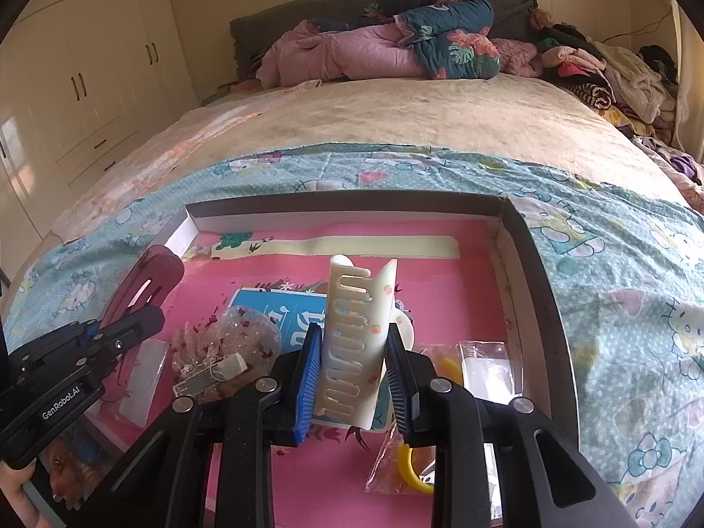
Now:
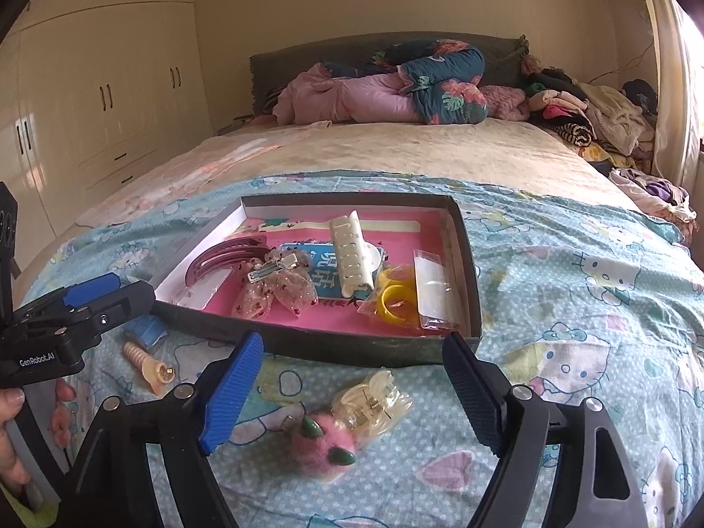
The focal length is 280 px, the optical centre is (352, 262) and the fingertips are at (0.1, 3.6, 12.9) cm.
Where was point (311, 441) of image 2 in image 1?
out of view
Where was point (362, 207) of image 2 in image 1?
[367, 213]
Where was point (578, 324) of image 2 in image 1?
[665, 429]
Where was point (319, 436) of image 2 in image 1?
out of view
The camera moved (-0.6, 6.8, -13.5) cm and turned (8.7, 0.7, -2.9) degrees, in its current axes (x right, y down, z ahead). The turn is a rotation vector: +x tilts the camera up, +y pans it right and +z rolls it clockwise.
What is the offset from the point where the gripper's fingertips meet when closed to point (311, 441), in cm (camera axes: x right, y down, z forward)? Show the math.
Same point in image 1: out of view, so can't triangulate
Depth ≈ 12.3 cm
Right of the camera ≈ -2.1 cm
Down from the camera ≈ 9.3 cm
From the fingertips = (right, down, depth) - fingertips = (-2.1, 9.3, 12.3) - (0.1, 3.6, 12.9) = (-2.2, 5.7, -0.6) cm
Between the fingers? no
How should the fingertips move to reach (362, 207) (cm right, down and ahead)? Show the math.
Same point in image 1: (367, 213)
Lens distortion: small
With the camera's turn undone = (367, 213) rotated by (-8.7, -0.7, 2.9) degrees = (365, 257)
Shift in y = 257 - 207 = 50 px
Pixels from centre = 257 - 262 = -5 px
Depth = (focal length · move down - pixels from centre · move ahead) / shift = (280 · 6.8 - (-5) · (-13.5)) / 50 = (1904 - 67.5) / 50 = 1836.5 / 50 = 36.7 cm
Right of the camera = (x - centre x) · depth / focal length = (362 - 352) · 36.7 / 280 = 1.3 cm
Down from the camera = (y - centre y) · depth / focal length = (207 - 262) · 36.7 / 280 = -7.2 cm
From the fingertips = (right, down, depth) - fingertips = (1.3, -7.2, 36.7) - (0.1, 3.6, 12.9) = (1.2, -10.8, 23.8) cm
Between the fingers? no
